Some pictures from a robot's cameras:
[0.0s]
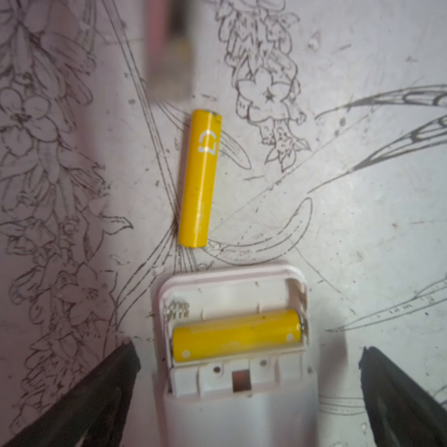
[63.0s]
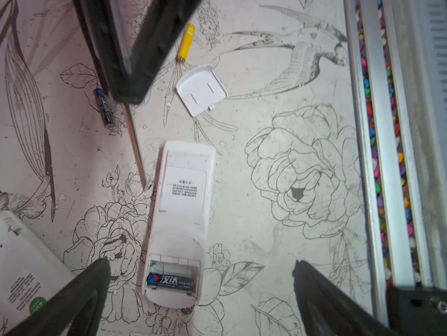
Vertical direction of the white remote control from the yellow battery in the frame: down
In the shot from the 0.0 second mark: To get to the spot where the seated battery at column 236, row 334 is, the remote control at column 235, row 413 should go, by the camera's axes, 0.0 cm right, 2.6 cm up and 0.0 cm back.
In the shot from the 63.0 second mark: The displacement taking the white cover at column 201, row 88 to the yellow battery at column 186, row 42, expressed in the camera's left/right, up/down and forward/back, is 1.8 cm left, 5.1 cm up and 0.2 cm forward.
